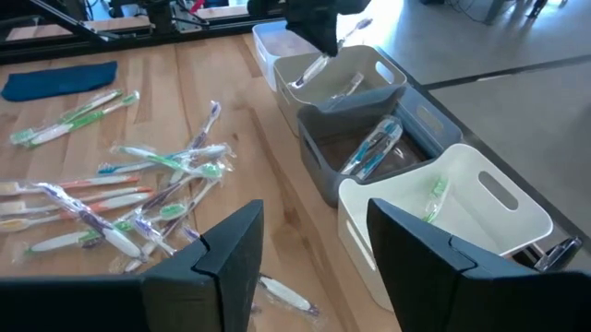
To get the grey bin at (x=335, y=129) to the white bin at (x=500, y=220), which way does it have to go in the frame: down or up? Answer: down
Horizontally in the photo, is the path from the grey bin at (x=335, y=129) to the white bin at (x=500, y=220) to the right or to the left? Answer: right
